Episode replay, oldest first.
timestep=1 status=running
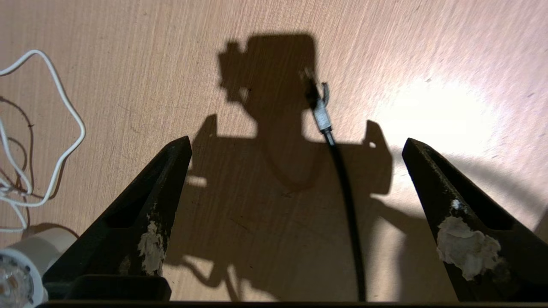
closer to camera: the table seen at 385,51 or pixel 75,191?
the table seen at 385,51
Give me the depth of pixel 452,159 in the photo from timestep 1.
171 millimetres
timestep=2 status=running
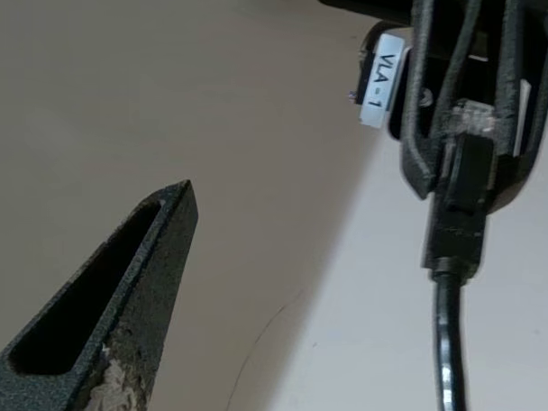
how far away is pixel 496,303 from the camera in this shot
421 millimetres
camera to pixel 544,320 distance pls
423 millimetres
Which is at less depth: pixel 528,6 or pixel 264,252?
pixel 528,6
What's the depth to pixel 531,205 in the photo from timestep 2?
460 millimetres
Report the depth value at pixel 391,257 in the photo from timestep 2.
407 millimetres
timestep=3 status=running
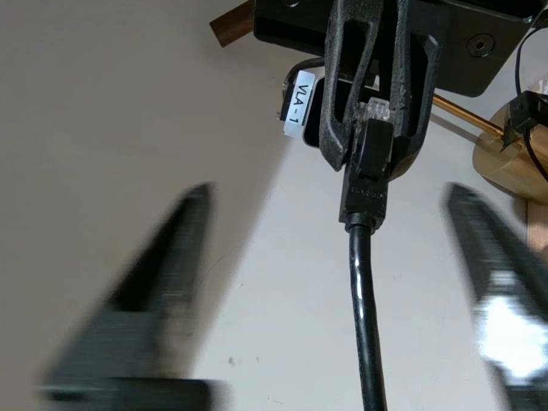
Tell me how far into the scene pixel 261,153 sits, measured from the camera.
422 millimetres
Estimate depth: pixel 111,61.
402 millimetres
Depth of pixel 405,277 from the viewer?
437 millimetres
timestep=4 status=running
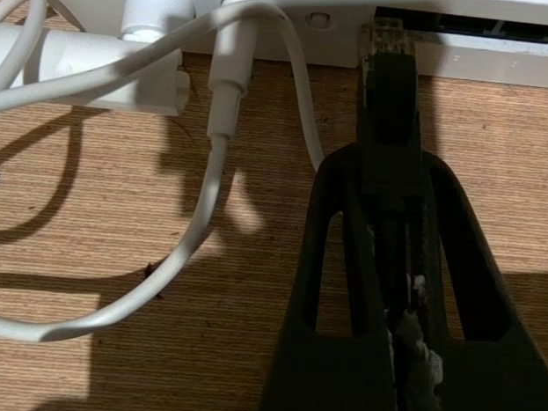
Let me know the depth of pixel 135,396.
120 millimetres
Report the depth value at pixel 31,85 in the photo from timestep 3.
369 millimetres
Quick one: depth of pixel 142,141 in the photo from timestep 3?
383 millimetres
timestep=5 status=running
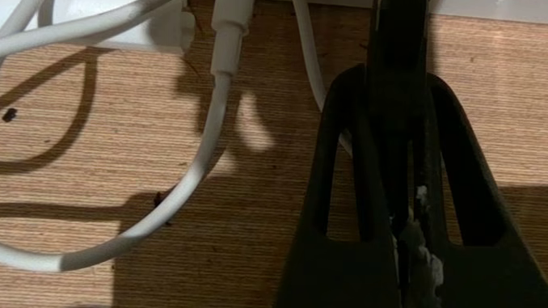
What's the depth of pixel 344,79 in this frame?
112 millimetres
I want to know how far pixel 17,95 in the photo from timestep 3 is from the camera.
362 millimetres
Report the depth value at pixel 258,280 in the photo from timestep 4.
125 millimetres
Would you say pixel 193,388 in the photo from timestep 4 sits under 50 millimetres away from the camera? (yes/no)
no
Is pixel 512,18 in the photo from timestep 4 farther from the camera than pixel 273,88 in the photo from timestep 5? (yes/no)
no
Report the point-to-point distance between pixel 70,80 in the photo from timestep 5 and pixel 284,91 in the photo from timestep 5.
52 millimetres
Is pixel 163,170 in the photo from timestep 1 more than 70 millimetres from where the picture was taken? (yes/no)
yes
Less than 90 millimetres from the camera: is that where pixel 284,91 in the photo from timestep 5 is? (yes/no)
no
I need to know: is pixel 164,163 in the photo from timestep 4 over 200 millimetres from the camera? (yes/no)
no
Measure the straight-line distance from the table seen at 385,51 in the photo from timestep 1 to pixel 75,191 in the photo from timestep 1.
285 millimetres
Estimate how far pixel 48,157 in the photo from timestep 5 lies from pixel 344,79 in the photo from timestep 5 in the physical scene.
72 millimetres
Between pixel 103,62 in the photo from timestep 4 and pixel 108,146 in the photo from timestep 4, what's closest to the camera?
pixel 103,62 in the photo from timestep 4
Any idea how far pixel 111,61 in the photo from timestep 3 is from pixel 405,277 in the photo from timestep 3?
387 millimetres
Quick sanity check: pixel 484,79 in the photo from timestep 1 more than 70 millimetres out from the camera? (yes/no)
yes
